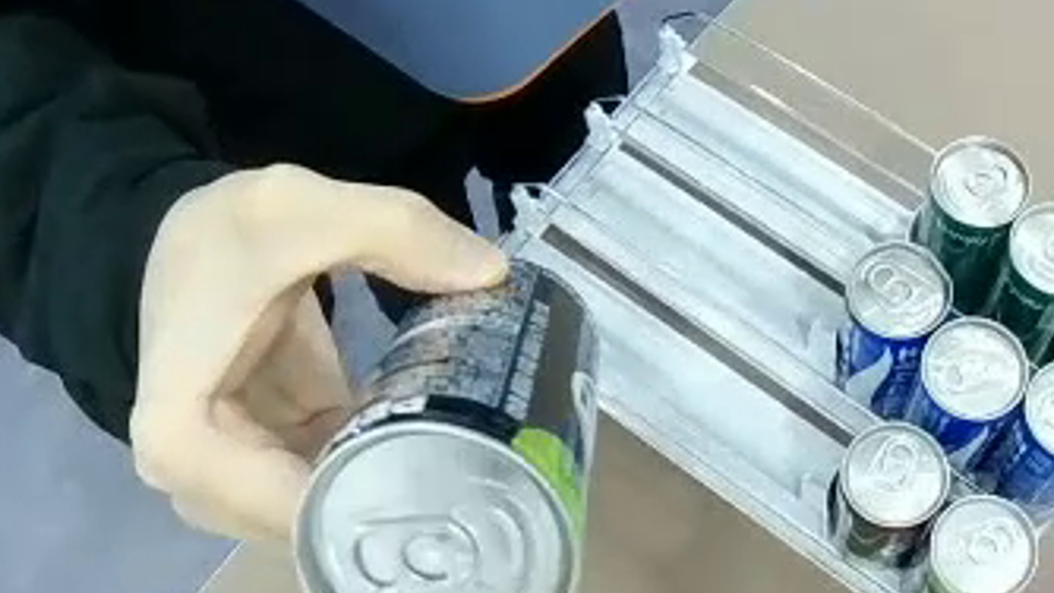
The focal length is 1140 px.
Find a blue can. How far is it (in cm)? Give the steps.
Position in the image: (897, 291)
Edge pixels: (846, 308), (927, 343)
Size in pixels = √((927 - 846)² + (343 - 308)²) = 88 px
Physical size ≈ 4.3 cm
Depth = focal length × physical size / size in pixels = 1140 × 4.3 / 88 = 55.7 cm
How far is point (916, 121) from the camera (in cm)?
72.3
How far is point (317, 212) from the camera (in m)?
0.262
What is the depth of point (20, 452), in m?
1.698
